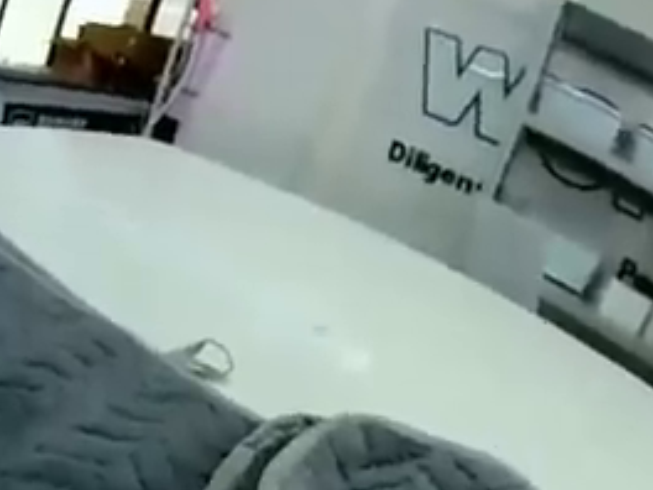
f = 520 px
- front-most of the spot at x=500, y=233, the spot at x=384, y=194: The spot at x=500, y=233
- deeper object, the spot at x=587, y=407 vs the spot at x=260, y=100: The spot at x=260, y=100
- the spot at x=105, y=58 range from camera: 2.64 metres
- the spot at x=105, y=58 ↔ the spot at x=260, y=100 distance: 0.91 metres
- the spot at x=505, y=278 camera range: 1.40 metres
